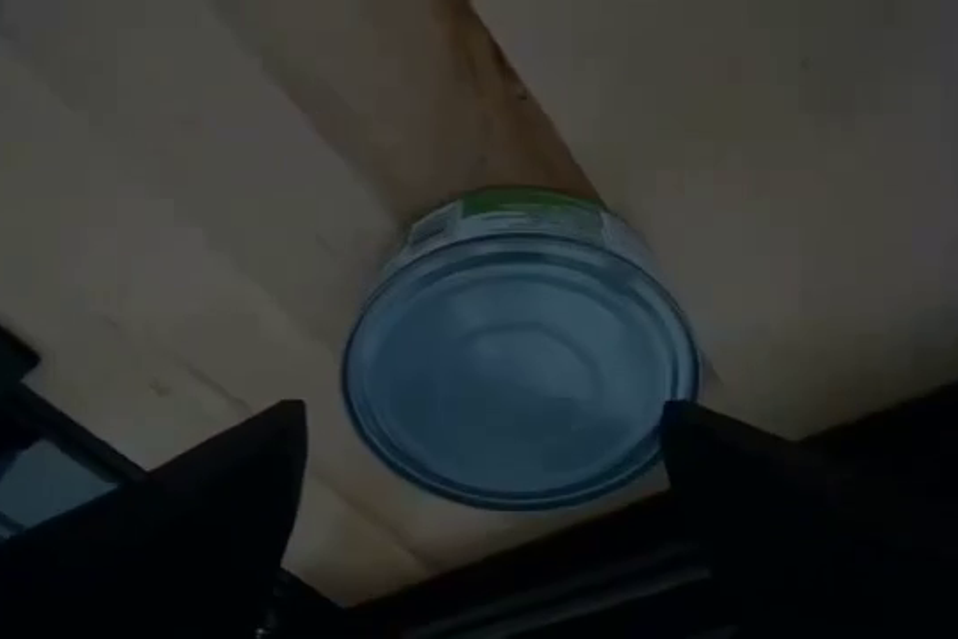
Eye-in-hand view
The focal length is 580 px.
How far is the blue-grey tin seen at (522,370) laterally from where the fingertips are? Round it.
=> Best guess: 1 cm right.
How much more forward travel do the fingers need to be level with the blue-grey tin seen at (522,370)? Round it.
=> 2 cm forward.
